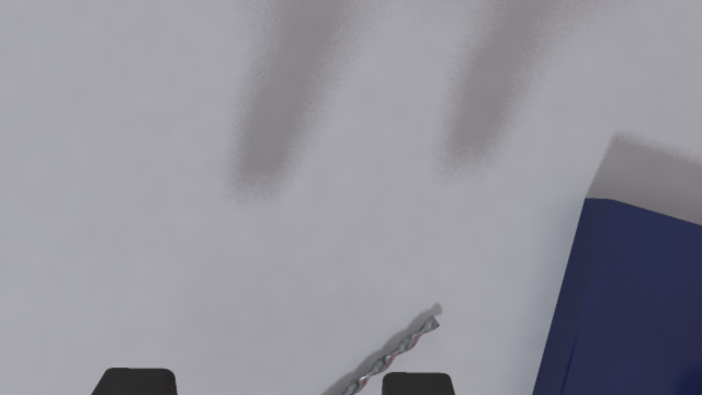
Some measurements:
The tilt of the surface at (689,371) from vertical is 90 deg.
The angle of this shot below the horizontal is 83 deg.
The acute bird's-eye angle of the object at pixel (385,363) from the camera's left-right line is 38 deg.
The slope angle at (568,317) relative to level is 90 deg.
